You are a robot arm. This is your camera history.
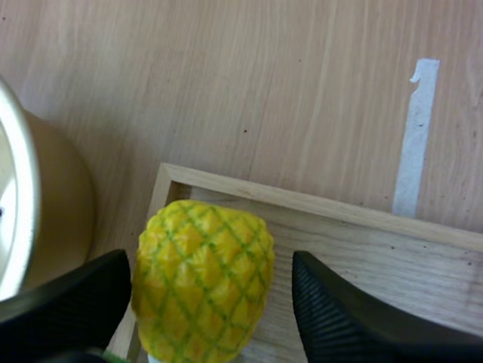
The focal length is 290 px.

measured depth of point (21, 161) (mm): 110
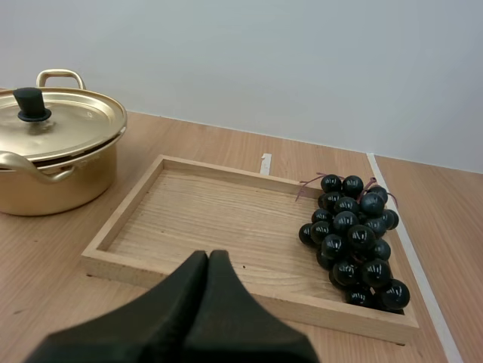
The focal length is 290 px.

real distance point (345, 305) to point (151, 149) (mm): 310
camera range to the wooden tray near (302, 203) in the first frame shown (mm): 142
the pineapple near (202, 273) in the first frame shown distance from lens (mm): 101
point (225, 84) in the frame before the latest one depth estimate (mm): 179
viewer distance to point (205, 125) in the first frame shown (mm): 178
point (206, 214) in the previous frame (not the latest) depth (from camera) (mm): 111
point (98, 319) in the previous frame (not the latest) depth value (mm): 93
